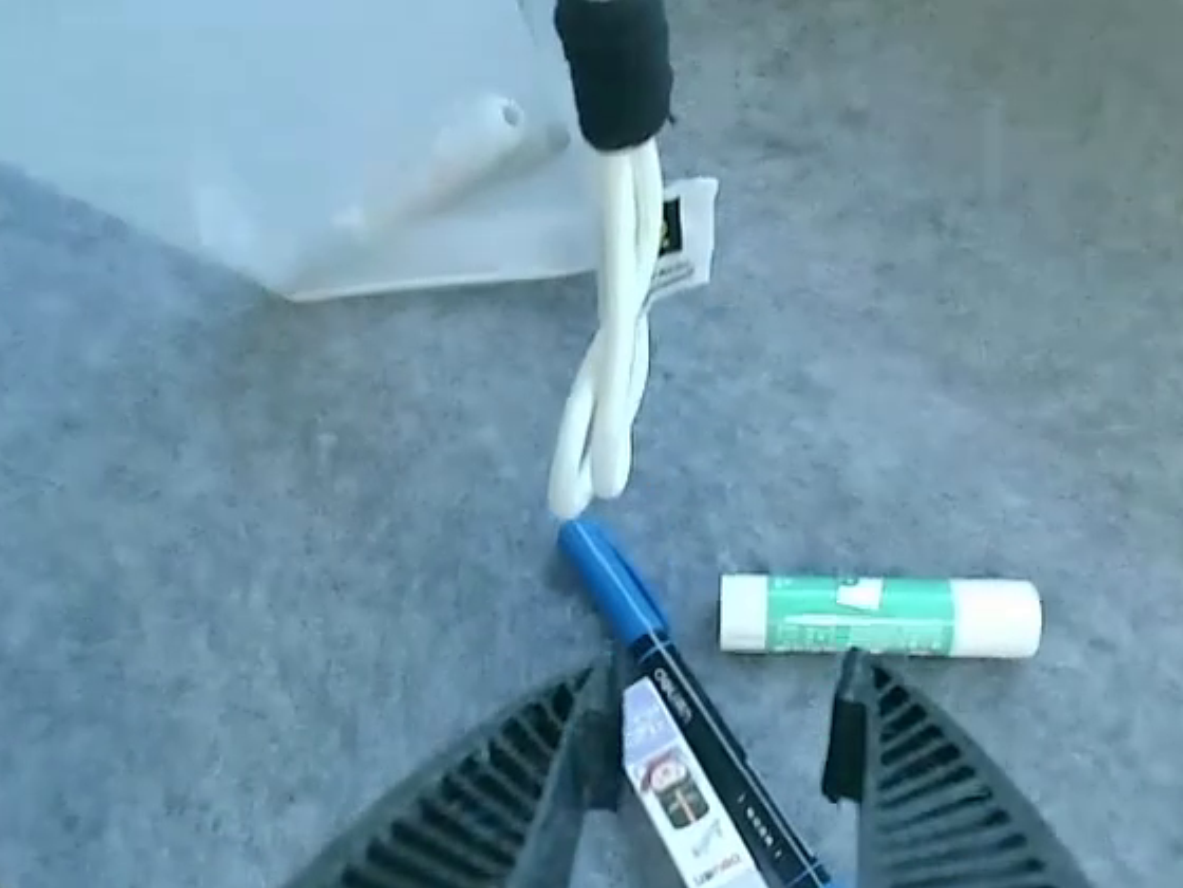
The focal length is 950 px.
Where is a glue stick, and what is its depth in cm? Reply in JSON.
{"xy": [879, 616], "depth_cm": 24.3}
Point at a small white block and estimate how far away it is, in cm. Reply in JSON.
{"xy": [683, 812], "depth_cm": 22.3}
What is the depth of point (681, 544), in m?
0.273
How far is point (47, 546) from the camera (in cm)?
27.6
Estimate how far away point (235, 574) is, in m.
0.271
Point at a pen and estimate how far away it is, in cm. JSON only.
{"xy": [700, 736], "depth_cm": 23.8}
